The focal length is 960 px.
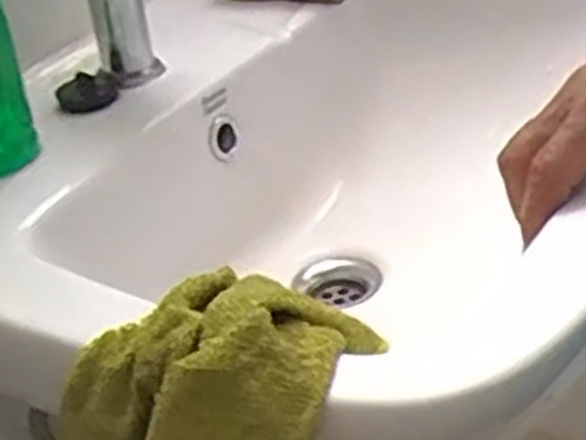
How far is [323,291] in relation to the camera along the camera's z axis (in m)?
0.668

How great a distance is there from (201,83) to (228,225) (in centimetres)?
9.4

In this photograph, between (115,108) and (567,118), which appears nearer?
(567,118)

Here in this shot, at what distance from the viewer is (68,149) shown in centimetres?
55.2

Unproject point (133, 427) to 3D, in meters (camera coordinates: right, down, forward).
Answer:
(-0.060, 0.078, 0.367)

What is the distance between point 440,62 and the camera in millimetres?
710

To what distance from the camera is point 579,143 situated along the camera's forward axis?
0.417 m

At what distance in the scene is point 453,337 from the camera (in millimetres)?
635

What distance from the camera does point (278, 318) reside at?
0.352 m

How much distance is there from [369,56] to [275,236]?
158 millimetres

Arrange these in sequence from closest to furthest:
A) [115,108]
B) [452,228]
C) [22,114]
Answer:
[22,114], [115,108], [452,228]

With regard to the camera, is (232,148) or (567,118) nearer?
(567,118)

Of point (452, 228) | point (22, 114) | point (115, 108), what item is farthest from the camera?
point (452, 228)

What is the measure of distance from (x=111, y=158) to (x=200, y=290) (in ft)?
0.628

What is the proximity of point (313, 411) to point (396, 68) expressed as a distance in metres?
0.427

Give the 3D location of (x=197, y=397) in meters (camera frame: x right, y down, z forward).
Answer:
(-0.032, 0.060, 0.328)

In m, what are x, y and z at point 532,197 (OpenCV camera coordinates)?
(0.106, -0.010, 0.423)

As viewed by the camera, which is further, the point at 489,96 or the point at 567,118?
the point at 489,96

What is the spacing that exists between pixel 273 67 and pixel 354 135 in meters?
0.082

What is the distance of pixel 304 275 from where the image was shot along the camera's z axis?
669 millimetres

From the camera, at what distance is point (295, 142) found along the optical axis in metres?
0.674

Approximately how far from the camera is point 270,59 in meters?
0.668

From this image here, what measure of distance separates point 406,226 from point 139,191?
0.672ft
